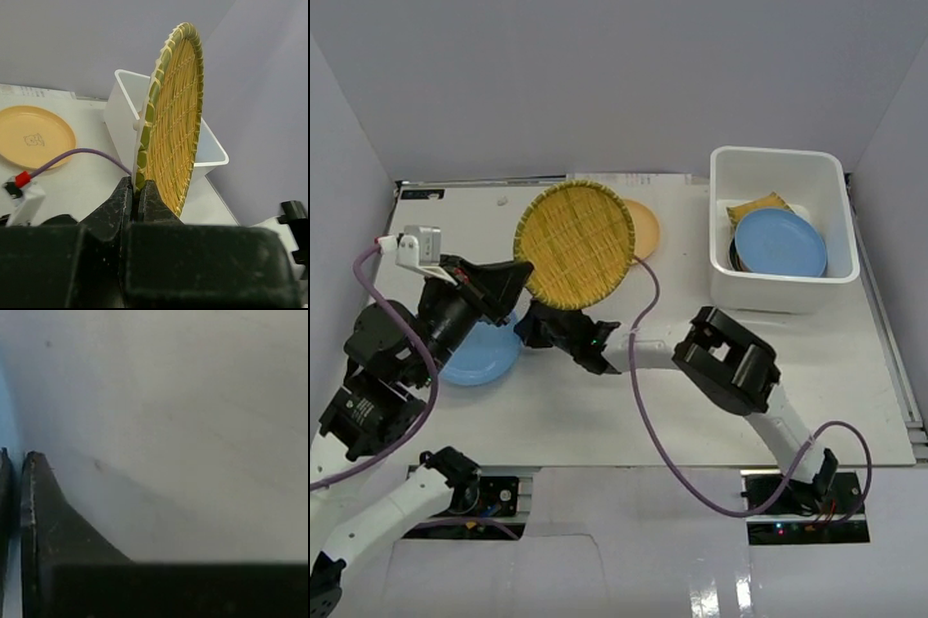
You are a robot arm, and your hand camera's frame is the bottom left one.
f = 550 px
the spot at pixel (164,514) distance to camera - 16.4 centimeters
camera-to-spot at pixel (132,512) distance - 16.9 centimeters
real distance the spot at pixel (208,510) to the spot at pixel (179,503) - 0.9 centimeters
